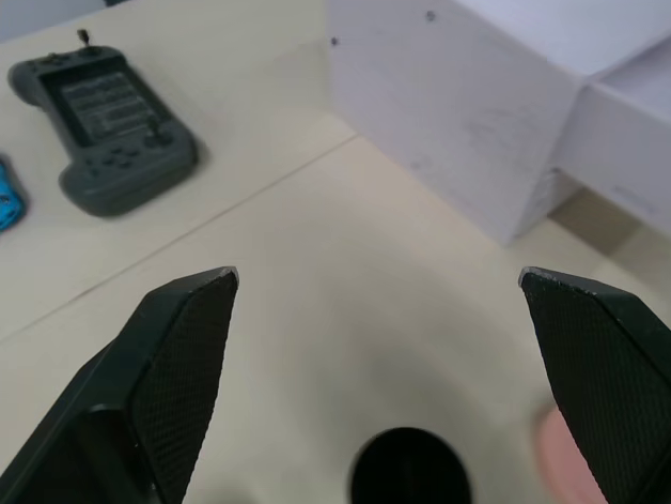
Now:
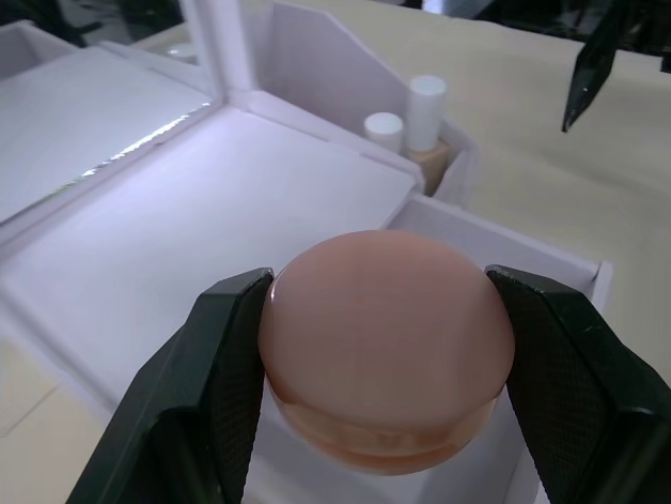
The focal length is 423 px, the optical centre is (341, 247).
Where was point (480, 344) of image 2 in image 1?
out of view
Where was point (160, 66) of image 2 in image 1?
out of view
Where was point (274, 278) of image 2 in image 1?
on the gripper
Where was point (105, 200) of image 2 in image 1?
out of view
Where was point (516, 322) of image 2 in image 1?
on the gripper
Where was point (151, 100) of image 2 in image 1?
out of view
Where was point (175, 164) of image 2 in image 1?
out of view
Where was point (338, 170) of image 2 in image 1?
out of view
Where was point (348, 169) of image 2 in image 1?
out of view
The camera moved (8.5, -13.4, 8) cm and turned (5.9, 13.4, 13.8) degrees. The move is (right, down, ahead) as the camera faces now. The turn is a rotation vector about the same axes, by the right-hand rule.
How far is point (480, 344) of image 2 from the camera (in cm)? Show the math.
In image 1: out of view, so can't triangulate
Estimated depth ≈ 8.3 cm
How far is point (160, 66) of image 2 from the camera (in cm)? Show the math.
In image 1: out of view, so can't triangulate
Estimated depth ≈ 25.2 cm
